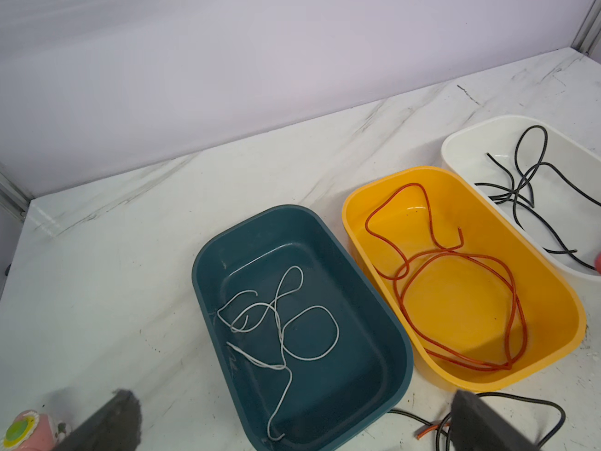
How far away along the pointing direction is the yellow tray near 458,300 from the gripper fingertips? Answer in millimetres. 230 mm
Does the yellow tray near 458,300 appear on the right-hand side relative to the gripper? yep
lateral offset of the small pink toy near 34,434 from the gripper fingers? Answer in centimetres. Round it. 24 cm to the left
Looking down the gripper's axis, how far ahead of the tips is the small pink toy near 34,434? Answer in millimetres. 119 mm
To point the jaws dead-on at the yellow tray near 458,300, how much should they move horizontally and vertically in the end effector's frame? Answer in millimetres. 192 mm to the right / 141 mm down
